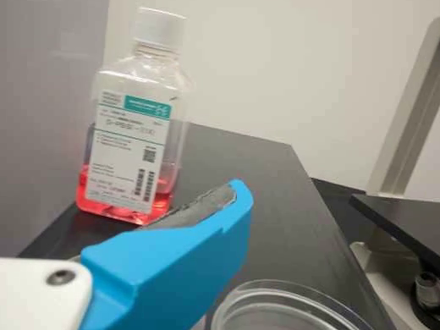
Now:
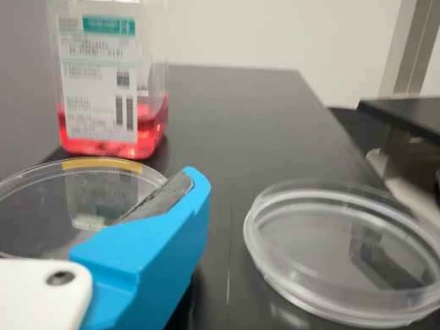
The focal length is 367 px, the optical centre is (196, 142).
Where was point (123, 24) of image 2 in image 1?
[160, 108]
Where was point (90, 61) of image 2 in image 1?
[123, 134]
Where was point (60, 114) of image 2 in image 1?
[81, 174]
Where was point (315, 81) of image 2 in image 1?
[301, 150]
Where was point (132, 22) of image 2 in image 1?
[168, 107]
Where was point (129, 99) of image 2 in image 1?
[151, 172]
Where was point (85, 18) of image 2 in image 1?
[127, 96]
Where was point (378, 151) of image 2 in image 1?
[362, 244]
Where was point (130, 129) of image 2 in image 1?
[147, 199]
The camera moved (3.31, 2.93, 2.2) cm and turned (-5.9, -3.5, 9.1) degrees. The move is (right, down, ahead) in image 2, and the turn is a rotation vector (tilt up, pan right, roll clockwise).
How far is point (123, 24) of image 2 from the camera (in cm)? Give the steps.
In image 1: (160, 108)
Lens distortion: small
With the camera's turn undone = (160, 108) rotated by (5.9, 3.5, -9.1) degrees = (174, 74)
Parallax in x = 174 − 123 = 51 px
Pixels from centre = 174 − 196 = -22 px
Depth = (focal length × move right − pixels from centre × move ahead) ÷ parallax = (367 × 3.31 − (-22) × 2.2) ÷ 51 = (1214.77 − (-48.4)) ÷ 51 = 1263.17 ÷ 51 = 24.8 cm
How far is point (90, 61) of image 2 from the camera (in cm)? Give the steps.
In image 1: (123, 134)
Lens distortion: small
With the camera's turn undone = (123, 134) rotated by (5.9, 3.5, -9.1) degrees = (142, 106)
Parallax in x = 142 − 90 = 52 px
Pixels from centre = 142 − 196 = -54 px
Depth = (focal length × move right − pixels from centre × move ahead) ÷ parallax = (367 × 3.31 − (-54) × 2.2) ÷ 52 = (1214.77 − (-118.8)) ÷ 52 = 1333.57 ÷ 52 = 25.6 cm
